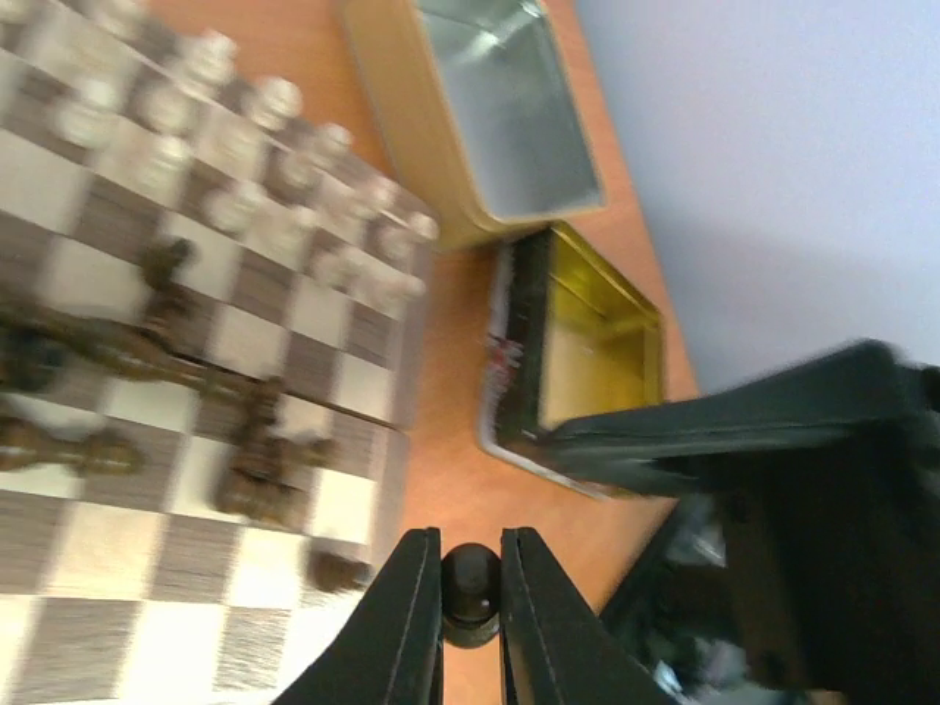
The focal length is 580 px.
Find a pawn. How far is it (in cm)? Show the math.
Position in the image: (229, 206)
Edge pixels: (216, 191), (253, 216)
Apparent size = √((253 - 216)² + (216 - 191)²) = 45 px
Physical size ≈ 1.8 cm
Depth = focal length × physical size / apparent size = 580 × 1.8 / 45 = 23.2 cm
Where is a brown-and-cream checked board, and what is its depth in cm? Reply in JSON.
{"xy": [141, 595], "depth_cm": 19.9}
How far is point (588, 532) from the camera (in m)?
0.457
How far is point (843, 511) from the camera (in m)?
0.138
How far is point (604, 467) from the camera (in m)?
0.137
